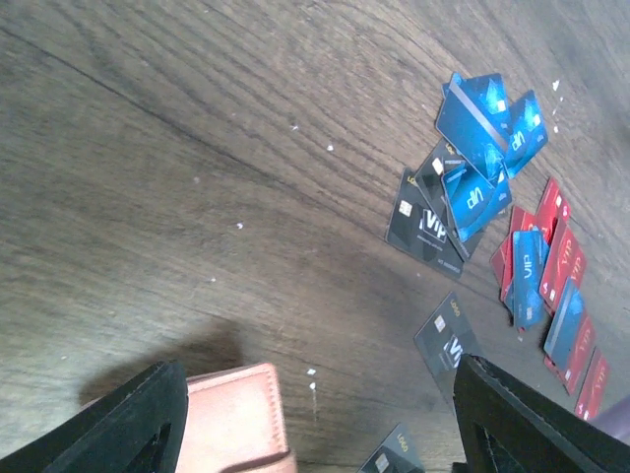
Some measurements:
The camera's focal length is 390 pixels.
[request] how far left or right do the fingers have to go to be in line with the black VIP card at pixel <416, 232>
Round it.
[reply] Close to 0.07 m right.
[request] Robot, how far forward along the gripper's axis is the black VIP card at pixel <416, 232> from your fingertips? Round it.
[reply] Looks like 0.17 m.
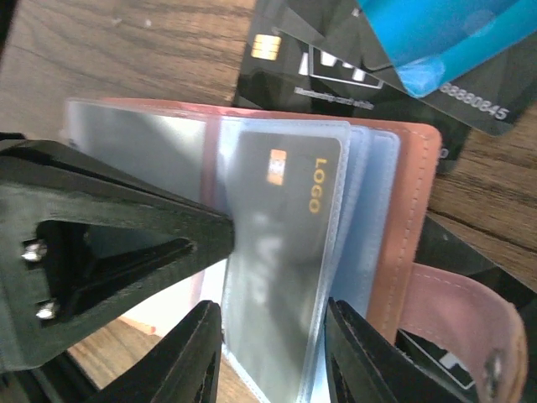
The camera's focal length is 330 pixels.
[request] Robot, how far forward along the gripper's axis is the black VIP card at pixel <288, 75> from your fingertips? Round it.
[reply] Looks like 0.06 m.
